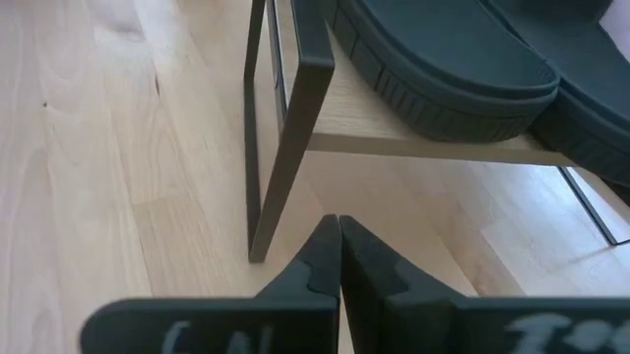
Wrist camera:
is the black slide at (x=467, y=84) on the gripper's right side
A. No
B. Yes

B.

Which way, up or down in its own camera frame, should the end effector shift to point directly at the shelf board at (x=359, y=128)?
A. up
B. down

A.

